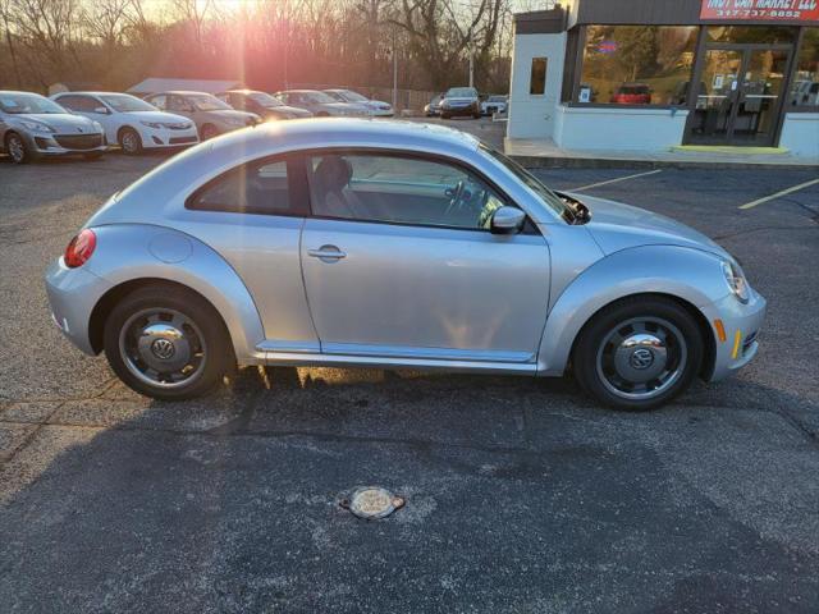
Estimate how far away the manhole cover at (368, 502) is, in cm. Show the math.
Endpoints: (339, 502), (405, 502)
Real span ≈ 30.5 cm
Apparent span = 405 − 339 = 66 px
Focal length ≈ 600 px
Depth = focal length × real span / apparent span = 600 × 30.5 / 66 = 277.3 cm
